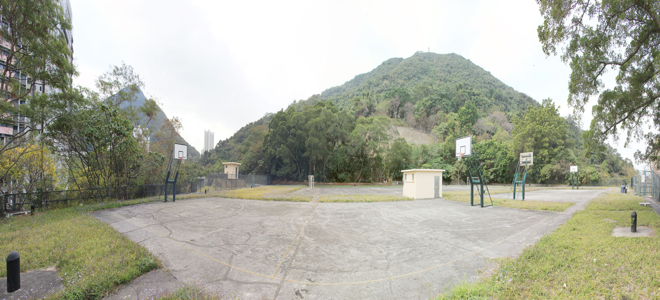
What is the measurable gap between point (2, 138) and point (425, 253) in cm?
3657

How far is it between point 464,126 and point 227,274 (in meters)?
57.3

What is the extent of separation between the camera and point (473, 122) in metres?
56.0

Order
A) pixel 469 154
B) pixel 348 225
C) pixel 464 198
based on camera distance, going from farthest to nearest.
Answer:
pixel 464 198
pixel 469 154
pixel 348 225

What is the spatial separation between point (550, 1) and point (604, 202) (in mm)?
9607

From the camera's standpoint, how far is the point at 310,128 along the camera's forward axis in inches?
1271

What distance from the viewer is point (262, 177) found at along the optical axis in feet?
116

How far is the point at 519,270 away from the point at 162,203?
1409cm

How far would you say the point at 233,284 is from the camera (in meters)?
3.63

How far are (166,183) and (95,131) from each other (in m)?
3.80

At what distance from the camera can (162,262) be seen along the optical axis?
4.34 metres

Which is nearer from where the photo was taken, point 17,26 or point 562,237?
point 562,237

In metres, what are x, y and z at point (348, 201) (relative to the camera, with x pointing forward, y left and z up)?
(13.90, -1.02, -2.81)

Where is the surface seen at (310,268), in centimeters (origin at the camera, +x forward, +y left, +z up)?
(429, 33, -201)

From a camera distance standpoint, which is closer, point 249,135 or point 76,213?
point 76,213

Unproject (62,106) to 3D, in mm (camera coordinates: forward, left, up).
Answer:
(9609, 10126, 1633)

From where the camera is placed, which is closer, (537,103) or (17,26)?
(17,26)

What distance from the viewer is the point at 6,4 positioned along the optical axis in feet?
26.0

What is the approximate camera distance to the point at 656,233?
5.28m

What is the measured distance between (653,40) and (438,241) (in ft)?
31.3

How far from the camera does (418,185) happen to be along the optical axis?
15.6 meters

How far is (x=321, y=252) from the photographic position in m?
5.15

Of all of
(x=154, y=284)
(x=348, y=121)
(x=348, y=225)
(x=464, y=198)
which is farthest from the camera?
(x=348, y=121)
